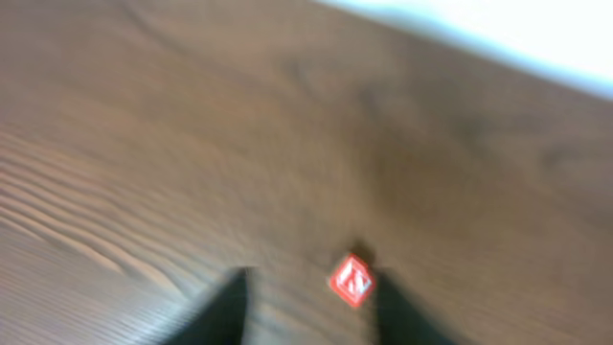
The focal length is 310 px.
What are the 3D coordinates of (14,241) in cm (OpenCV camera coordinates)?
(-27.2, 6.4, 28.5)

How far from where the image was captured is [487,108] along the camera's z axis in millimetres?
336

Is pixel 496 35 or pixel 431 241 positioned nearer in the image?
pixel 431 241

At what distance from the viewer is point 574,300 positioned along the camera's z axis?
11.55 inches

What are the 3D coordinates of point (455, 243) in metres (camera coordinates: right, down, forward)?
(0.143, 0.069, 0.301)

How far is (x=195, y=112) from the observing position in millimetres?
321

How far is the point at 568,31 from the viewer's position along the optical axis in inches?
12.81

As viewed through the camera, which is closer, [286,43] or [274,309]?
[274,309]

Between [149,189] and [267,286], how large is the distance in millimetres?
147

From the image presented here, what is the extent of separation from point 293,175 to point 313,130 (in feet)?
0.170

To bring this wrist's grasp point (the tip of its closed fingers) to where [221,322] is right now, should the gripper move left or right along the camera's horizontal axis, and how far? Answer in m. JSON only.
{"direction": "left", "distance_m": 0.017}

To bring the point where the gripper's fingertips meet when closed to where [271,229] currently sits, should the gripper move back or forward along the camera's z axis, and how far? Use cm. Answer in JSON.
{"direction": "forward", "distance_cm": 20.2}

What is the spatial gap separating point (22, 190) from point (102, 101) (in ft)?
0.370

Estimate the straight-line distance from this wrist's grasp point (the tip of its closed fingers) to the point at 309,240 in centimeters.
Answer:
20.4

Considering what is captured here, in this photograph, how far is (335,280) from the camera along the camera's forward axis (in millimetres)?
260

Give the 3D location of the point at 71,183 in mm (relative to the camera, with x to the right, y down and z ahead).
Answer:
(-231, 10, 299)

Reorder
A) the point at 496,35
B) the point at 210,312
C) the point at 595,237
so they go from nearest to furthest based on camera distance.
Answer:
the point at 210,312
the point at 595,237
the point at 496,35

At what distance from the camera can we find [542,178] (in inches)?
12.61

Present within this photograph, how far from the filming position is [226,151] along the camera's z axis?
0.313 metres

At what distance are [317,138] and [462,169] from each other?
152 millimetres

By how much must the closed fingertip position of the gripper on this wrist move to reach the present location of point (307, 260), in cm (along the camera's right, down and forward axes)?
(0.0, 4.8, 19.7)

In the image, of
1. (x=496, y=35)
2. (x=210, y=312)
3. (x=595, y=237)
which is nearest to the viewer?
(x=210, y=312)

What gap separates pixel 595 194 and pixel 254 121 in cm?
36.1

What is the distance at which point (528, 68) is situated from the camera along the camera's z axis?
350mm

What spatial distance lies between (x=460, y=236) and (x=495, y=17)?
240 millimetres

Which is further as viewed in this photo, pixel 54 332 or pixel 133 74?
pixel 133 74

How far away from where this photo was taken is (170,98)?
324mm
